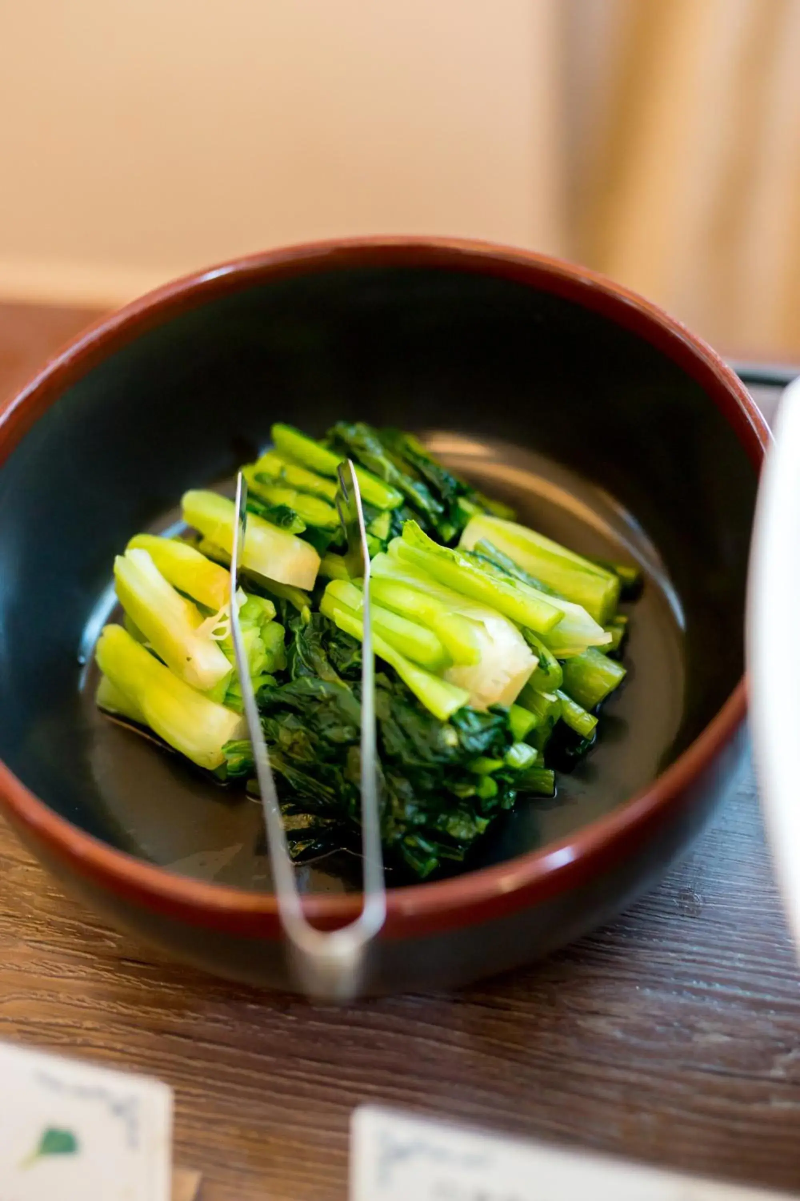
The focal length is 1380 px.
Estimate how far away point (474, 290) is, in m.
0.45
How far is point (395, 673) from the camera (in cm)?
36.9
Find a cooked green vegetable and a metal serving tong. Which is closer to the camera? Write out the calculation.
Cooked green vegetable: at (433, 643), depth ≈ 36.8 cm
Metal serving tong: at (312, 944), depth ≈ 28.1 cm
Depths: 28.1 < 36.8
Closer: metal serving tong
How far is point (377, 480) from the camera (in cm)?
42.7
